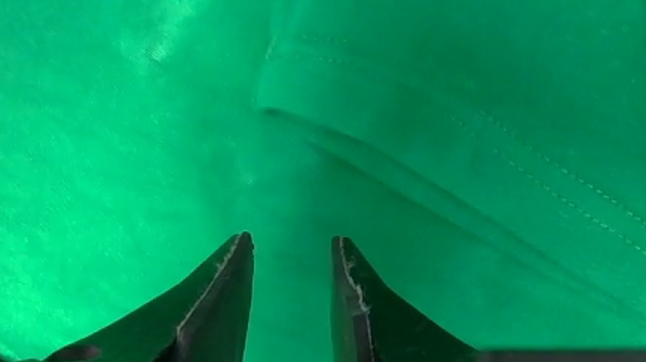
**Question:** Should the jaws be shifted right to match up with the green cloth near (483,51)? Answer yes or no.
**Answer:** yes

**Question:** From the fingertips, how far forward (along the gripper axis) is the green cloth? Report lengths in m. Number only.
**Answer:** 0.047

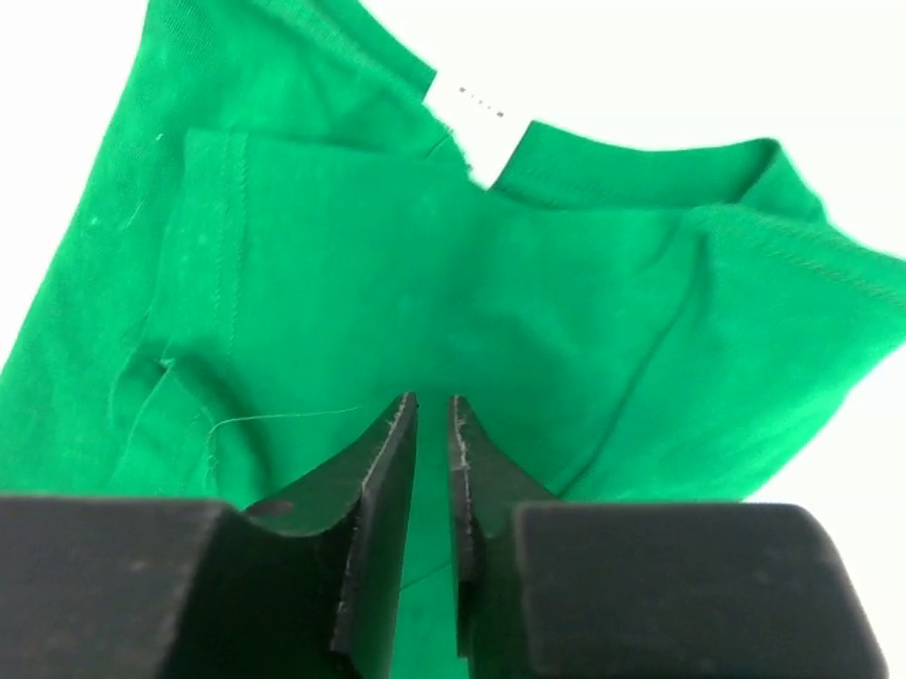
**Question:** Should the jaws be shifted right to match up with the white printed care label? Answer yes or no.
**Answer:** yes

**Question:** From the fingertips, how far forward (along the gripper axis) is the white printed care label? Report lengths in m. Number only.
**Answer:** 0.085

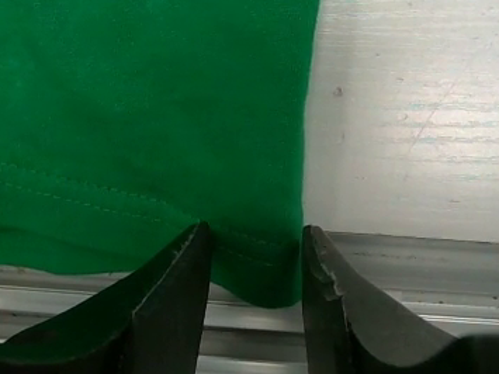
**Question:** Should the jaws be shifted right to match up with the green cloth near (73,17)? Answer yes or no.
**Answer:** no

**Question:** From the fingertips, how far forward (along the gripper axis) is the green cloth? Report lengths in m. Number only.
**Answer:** 0.041

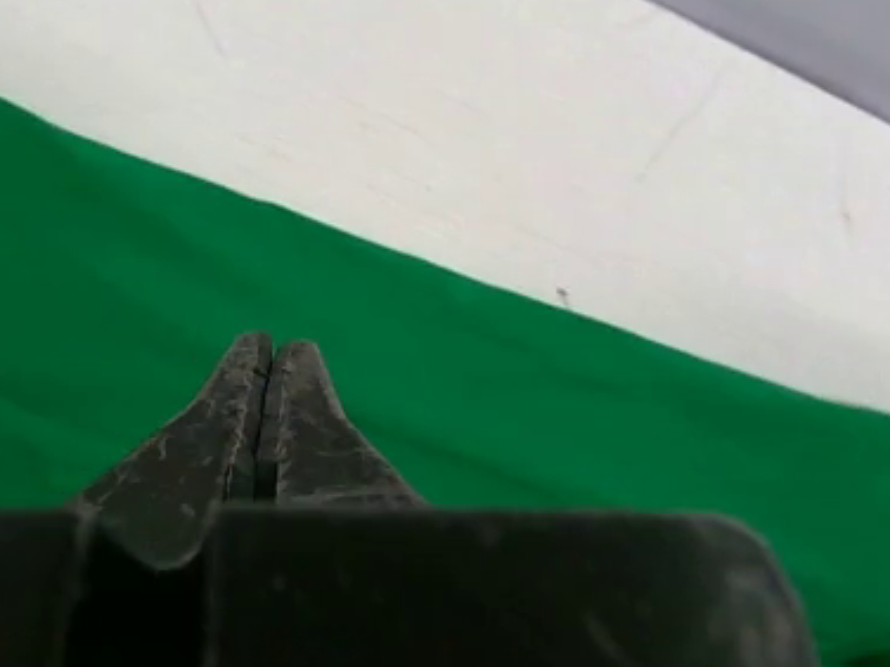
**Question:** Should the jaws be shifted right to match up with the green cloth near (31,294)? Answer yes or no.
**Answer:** no

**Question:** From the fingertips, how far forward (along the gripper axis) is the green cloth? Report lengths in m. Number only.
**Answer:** 0.112

